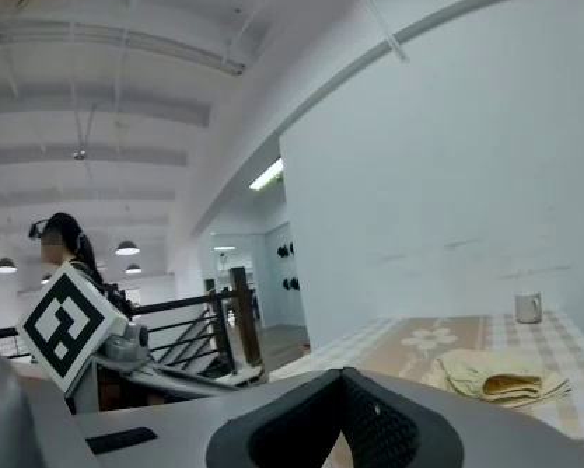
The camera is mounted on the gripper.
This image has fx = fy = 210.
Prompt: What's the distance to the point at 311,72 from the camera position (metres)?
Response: 1.28 meters

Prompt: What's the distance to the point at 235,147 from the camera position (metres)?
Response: 2.15 meters

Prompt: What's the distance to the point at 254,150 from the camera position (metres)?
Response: 1.82 meters

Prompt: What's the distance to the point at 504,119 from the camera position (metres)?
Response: 0.50 meters

